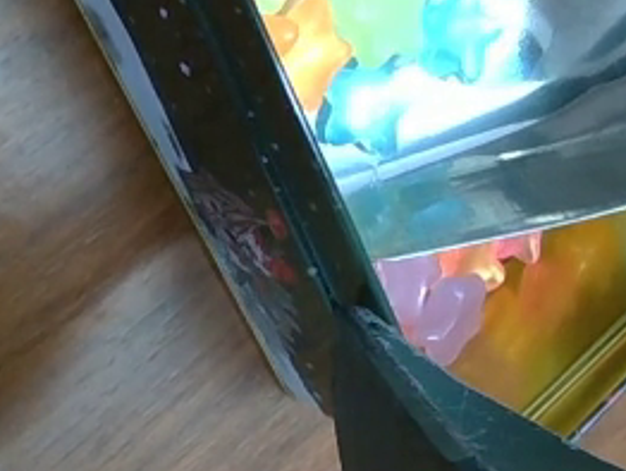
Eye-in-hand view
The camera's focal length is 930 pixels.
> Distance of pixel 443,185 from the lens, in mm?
184 millimeters
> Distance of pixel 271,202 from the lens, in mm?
139 millimeters
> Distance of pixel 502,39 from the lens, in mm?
187 millimeters
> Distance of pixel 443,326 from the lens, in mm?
197 millimeters
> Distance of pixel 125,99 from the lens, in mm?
172 millimeters
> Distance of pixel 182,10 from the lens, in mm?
123 millimeters
